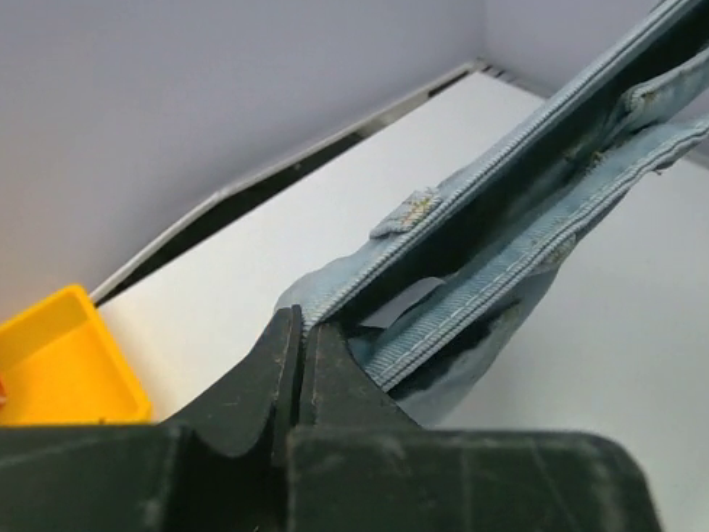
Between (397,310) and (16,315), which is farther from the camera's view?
(16,315)

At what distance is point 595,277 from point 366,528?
0.724m

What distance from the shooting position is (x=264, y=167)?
0.900m

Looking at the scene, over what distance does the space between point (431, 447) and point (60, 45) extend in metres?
0.700

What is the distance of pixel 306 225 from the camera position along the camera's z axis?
82.4 cm

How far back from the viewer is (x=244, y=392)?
0.090m

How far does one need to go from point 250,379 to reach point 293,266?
682 millimetres

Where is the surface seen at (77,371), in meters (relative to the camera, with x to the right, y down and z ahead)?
(-0.348, 0.133, 0.697)

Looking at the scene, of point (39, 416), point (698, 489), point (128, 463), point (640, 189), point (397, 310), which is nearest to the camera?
point (128, 463)

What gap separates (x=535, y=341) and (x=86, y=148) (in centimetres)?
58.4

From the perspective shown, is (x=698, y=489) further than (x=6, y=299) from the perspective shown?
No

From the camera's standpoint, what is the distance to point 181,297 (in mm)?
762

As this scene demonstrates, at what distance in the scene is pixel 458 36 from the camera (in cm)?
99.0

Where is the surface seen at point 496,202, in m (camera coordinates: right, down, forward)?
(0.038, -0.017, 0.155)

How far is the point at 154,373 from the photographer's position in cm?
68.8

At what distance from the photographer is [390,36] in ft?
2.961

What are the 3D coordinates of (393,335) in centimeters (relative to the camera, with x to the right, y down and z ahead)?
(1.0, 1.8, 14.9)

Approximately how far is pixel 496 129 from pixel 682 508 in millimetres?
590

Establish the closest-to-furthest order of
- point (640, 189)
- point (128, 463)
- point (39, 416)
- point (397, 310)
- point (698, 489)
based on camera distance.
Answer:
point (128, 463) → point (397, 310) → point (698, 489) → point (39, 416) → point (640, 189)

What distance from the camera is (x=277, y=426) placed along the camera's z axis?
78mm

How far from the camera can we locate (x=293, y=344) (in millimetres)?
115

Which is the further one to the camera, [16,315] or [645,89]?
[16,315]

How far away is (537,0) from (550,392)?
0.632m
